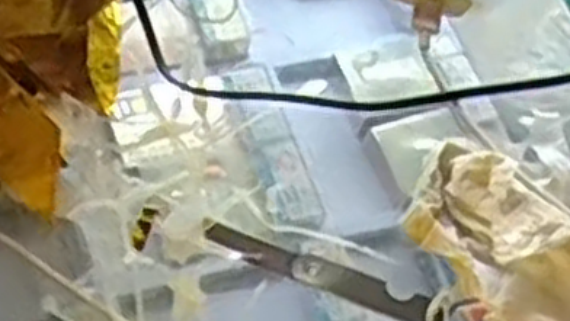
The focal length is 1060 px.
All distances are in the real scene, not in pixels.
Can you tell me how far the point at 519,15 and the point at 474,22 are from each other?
32 millimetres

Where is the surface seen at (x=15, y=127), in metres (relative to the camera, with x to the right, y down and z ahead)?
(-0.119, -0.015, 0.483)

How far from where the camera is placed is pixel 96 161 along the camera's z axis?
0.50 meters

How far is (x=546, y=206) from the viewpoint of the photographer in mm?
437

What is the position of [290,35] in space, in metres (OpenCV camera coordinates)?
(0.004, -0.084, 0.710)

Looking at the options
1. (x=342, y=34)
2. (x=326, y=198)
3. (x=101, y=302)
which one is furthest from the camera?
(x=342, y=34)

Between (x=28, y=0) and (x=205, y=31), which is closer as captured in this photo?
(x=28, y=0)

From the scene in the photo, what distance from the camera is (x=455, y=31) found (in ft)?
2.37

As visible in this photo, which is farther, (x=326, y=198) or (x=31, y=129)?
(x=326, y=198)

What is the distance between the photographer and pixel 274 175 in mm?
643

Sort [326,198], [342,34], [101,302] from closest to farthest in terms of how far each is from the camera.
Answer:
[101,302], [326,198], [342,34]

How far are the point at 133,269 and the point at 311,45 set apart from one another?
0.916ft

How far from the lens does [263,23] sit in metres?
0.71

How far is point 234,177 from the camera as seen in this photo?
64.0cm

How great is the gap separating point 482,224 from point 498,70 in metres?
0.30

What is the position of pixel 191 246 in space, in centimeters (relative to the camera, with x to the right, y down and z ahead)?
(-4.1, 3.8, 47.4)

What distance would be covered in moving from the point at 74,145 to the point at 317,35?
0.859ft

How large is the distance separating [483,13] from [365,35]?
8.1cm

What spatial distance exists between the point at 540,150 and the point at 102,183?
199mm

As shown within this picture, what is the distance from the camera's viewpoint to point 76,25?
1.659 ft

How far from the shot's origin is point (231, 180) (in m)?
0.64

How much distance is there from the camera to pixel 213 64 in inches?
26.67
